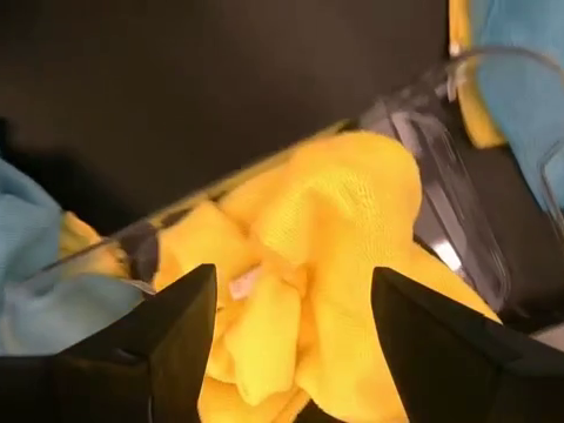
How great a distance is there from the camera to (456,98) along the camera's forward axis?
22.8 cm

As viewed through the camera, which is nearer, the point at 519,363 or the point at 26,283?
the point at 519,363

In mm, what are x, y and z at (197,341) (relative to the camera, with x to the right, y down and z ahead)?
(-18, 28, 82)

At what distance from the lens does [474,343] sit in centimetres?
6.5

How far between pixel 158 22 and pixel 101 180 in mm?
114

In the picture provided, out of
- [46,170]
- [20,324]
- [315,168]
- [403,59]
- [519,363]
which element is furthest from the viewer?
[46,170]

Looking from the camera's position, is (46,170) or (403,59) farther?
(46,170)

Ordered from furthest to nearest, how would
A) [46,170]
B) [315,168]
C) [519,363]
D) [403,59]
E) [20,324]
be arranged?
[46,170] > [403,59] > [20,324] > [315,168] > [519,363]

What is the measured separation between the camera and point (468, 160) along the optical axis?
236 mm

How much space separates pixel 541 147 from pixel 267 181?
0.155 meters

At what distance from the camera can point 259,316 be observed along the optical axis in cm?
18.0

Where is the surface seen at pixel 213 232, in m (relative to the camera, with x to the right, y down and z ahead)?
(-0.037, 0.011, 0.202)

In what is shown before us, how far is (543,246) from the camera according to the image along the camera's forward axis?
24.1 centimetres

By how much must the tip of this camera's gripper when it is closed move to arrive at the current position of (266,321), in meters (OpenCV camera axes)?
(-0.012, 0.033, 0.070)

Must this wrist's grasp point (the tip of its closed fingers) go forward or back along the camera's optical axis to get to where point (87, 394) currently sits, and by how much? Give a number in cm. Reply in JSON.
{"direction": "back", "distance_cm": 7.0}

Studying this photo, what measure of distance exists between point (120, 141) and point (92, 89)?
0.040 metres

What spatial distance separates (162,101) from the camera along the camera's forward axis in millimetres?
251

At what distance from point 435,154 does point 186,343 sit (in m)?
0.208

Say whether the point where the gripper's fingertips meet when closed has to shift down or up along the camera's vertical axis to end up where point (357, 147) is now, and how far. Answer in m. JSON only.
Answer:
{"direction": "up", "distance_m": 0.047}

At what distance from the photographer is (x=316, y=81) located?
9.42 inches

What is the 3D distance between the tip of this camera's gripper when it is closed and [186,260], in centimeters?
11.1

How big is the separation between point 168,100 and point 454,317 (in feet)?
0.747

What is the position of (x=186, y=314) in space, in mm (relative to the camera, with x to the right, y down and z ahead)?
(-19, 20, 73)

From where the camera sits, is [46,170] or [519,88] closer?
[519,88]

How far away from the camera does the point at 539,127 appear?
0.217 meters

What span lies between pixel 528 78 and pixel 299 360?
0.193 metres

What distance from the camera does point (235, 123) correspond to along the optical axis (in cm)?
24.9
